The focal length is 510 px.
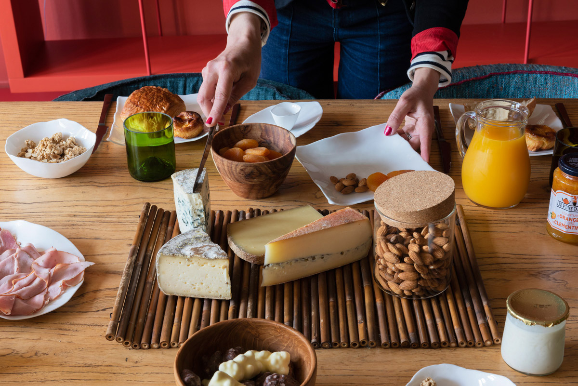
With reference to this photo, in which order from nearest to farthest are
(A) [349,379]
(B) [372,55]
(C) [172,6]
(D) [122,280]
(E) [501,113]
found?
(A) [349,379] → (D) [122,280] → (E) [501,113] → (B) [372,55] → (C) [172,6]

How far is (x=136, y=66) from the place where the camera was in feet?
10.3

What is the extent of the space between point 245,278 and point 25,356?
14.6 inches

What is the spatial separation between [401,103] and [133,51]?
251 cm

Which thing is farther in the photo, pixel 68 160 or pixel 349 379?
pixel 68 160

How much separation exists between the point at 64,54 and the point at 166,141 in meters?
2.53

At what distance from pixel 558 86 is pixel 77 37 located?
3065mm

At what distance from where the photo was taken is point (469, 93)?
190 cm

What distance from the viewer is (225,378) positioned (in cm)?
59

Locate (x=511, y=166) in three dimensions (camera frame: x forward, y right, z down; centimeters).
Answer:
(105, 46, -5)

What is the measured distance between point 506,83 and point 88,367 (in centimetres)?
170

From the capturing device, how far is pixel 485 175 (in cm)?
107

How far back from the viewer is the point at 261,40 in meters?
1.57

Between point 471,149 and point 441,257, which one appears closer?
point 441,257

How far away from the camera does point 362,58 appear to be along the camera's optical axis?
1.84 metres

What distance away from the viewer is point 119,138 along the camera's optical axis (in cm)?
142

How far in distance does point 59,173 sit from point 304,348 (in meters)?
0.88

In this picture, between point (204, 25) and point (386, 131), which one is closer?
point (386, 131)

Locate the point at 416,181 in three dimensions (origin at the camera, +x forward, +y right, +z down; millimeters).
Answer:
(872, 220, -20)

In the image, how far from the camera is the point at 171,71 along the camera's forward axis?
305cm

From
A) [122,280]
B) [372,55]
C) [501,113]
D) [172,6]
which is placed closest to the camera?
[122,280]

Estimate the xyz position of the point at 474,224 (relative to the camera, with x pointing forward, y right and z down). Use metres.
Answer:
(1.08, 0.40, 0.07)

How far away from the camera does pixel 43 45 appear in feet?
11.3
